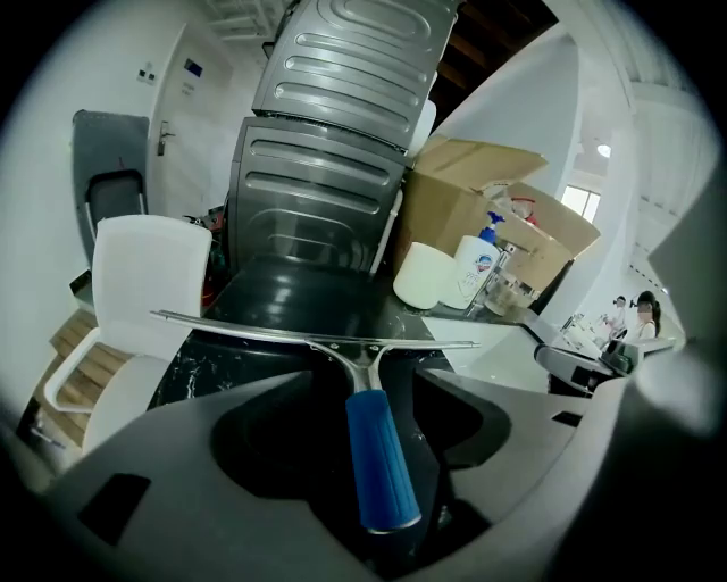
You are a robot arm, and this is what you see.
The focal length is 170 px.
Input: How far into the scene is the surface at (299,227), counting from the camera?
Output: Estimated at 52.5cm.
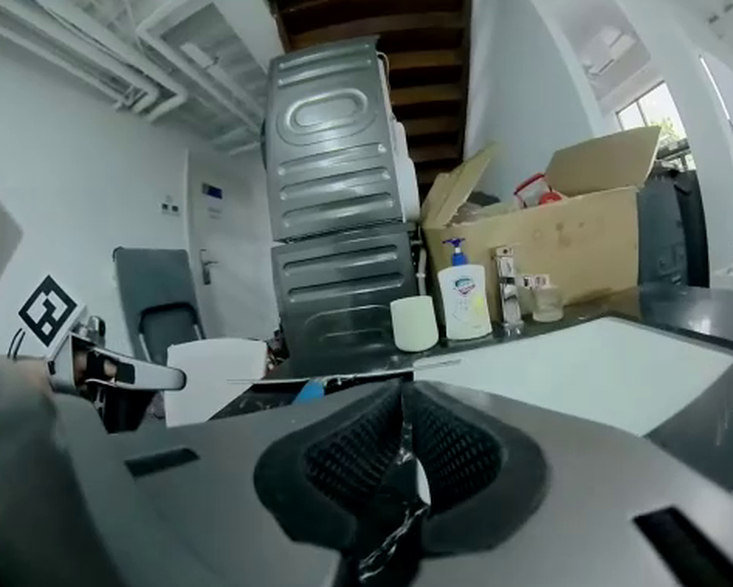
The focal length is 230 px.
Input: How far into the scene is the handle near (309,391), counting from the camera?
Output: Estimated at 30.0cm.
